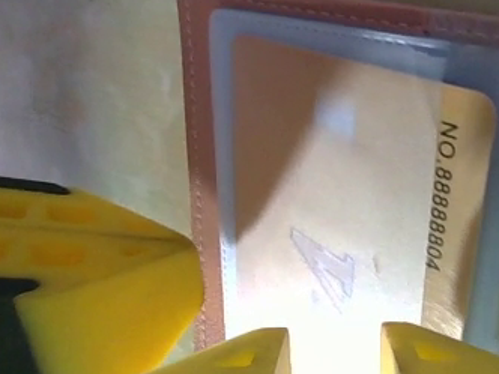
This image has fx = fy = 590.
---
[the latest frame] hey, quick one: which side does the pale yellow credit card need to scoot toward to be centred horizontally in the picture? left
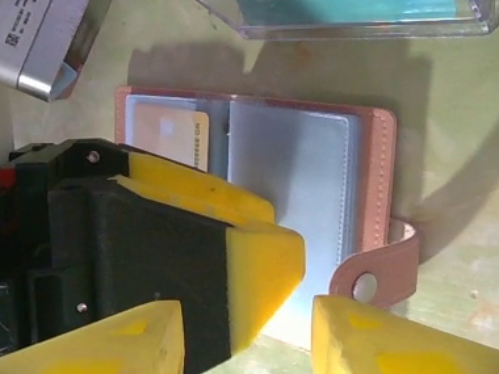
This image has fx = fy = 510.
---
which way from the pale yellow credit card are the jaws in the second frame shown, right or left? right
